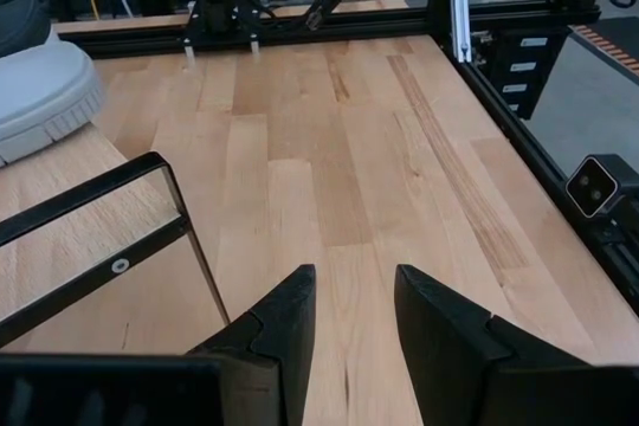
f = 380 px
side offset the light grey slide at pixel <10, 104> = 17 centimeters left
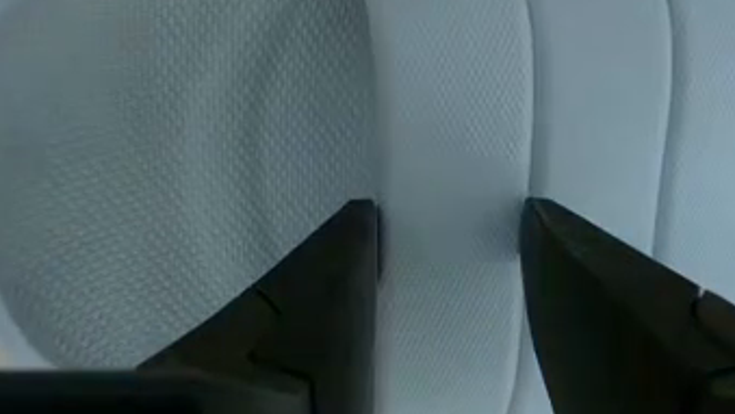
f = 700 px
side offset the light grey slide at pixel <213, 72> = 3 centimeters left
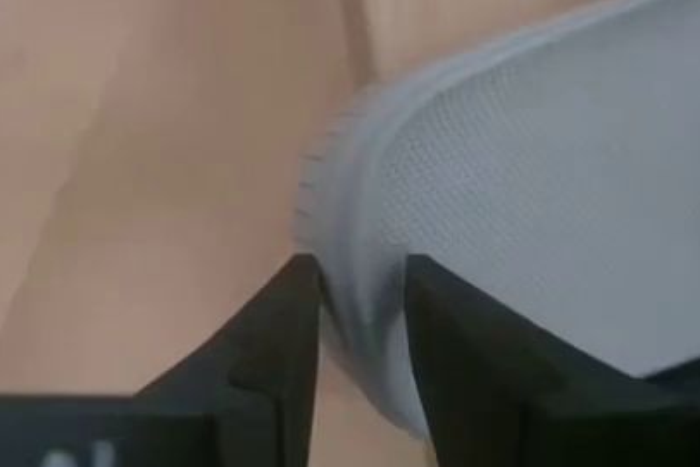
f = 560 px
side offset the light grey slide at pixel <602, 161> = 7 centimeters right
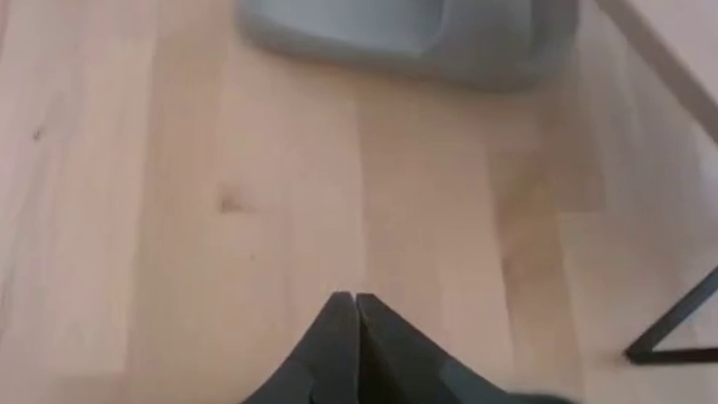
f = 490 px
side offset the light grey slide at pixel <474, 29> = 9 centimeters right
